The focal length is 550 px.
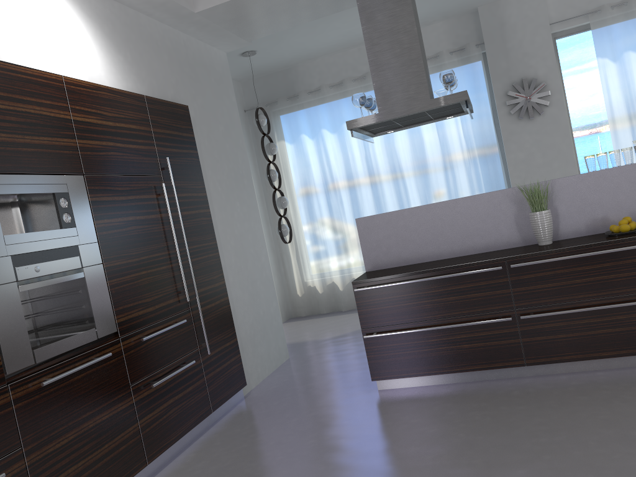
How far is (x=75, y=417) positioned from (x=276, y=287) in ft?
16.4

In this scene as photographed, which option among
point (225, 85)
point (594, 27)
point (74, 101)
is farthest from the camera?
point (594, 27)

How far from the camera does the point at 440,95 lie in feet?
16.2

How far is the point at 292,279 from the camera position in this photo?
793 centimetres

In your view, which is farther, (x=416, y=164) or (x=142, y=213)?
(x=416, y=164)

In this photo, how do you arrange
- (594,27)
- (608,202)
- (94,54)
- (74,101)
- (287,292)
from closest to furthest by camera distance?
(74,101)
(94,54)
(608,202)
(594,27)
(287,292)

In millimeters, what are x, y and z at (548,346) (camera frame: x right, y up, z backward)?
(1549, -725, -3707)

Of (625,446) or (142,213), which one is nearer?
(625,446)

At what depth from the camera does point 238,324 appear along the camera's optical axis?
15.9ft

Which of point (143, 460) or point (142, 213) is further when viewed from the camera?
point (142, 213)

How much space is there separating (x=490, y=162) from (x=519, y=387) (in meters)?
3.89

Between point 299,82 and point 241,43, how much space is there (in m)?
2.34

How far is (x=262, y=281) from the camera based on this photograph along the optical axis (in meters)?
5.46

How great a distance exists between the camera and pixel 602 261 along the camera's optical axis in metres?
3.55

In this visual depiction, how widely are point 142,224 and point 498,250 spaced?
2.60 metres

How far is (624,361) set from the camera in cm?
362

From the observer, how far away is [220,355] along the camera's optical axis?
172 inches

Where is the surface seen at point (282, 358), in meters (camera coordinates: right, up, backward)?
(-0.36, -1.21, -5.58)

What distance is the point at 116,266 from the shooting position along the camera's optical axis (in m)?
3.40

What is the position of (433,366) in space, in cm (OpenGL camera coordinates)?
(83, -92, -396)

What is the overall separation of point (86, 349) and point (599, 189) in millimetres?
3551

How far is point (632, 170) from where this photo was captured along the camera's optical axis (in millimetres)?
3865

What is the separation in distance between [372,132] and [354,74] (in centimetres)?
265
